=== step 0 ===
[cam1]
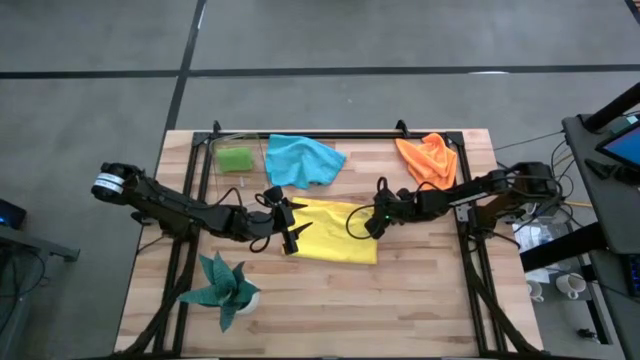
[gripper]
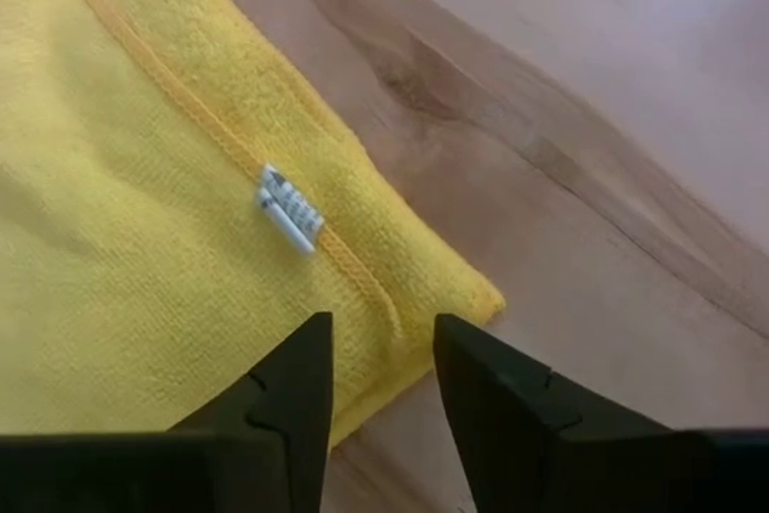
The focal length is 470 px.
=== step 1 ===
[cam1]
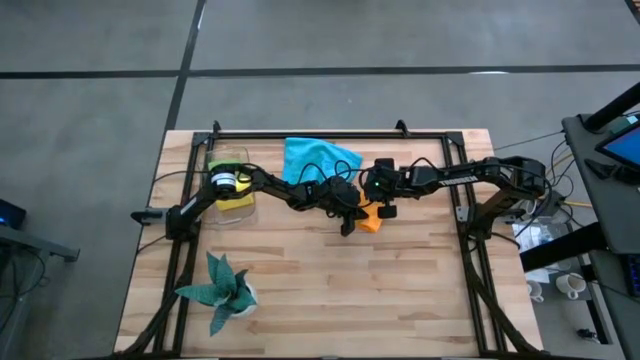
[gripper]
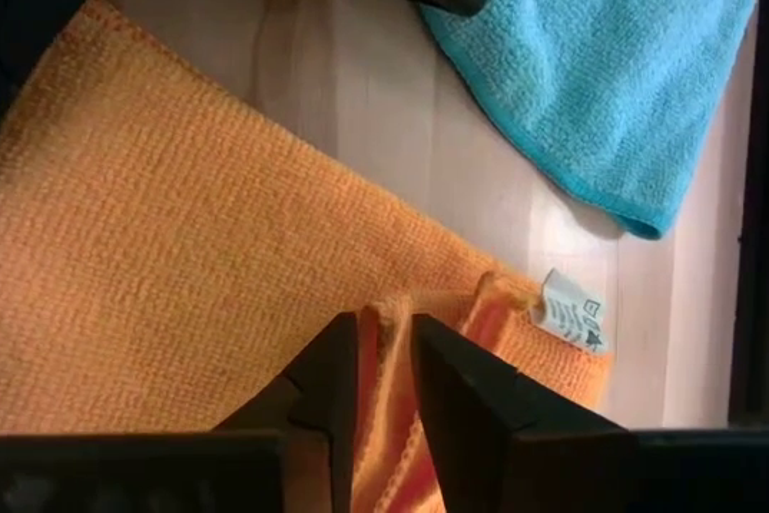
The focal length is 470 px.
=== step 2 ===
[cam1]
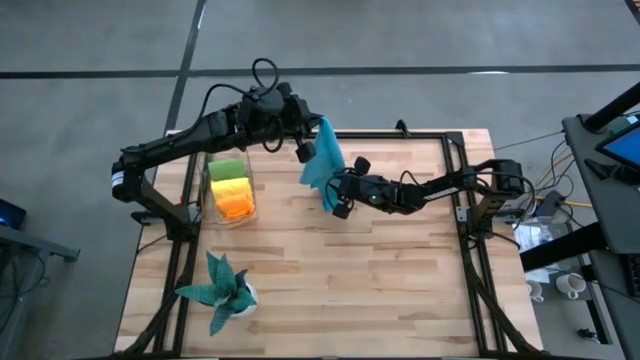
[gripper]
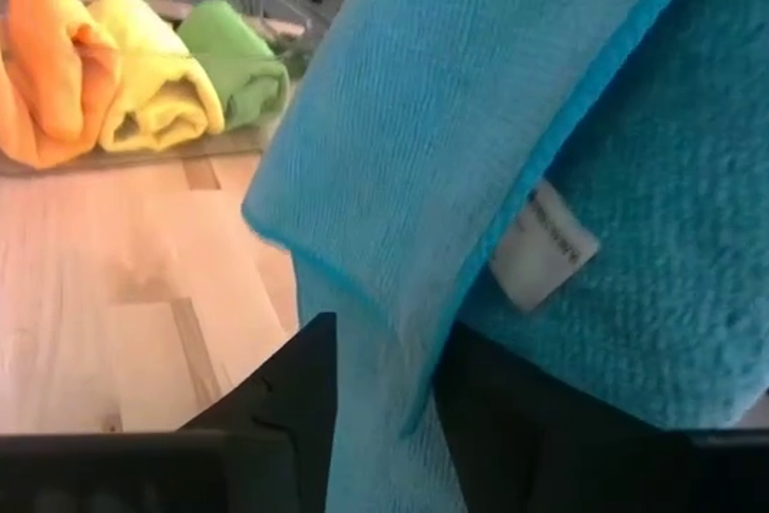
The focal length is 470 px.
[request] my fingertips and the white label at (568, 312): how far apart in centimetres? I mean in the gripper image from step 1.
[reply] around 6.0 centimetres
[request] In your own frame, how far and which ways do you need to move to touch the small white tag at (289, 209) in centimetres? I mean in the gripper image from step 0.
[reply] left 2.6 centimetres, up 2.5 centimetres, forward 1.7 centimetres
